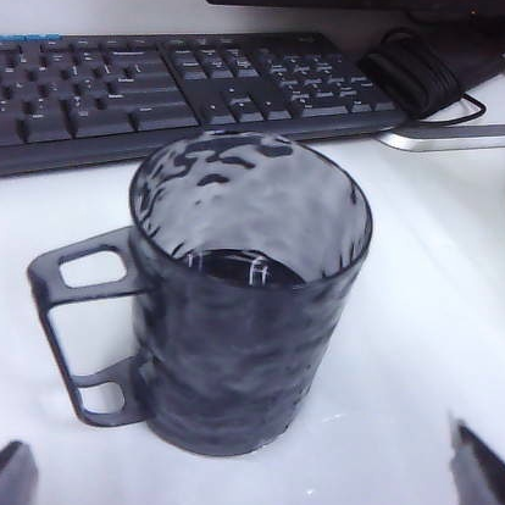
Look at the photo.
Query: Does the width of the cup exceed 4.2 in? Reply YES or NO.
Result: NO
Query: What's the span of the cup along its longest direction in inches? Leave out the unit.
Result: 4.6
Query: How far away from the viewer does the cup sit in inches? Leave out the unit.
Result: 5.8
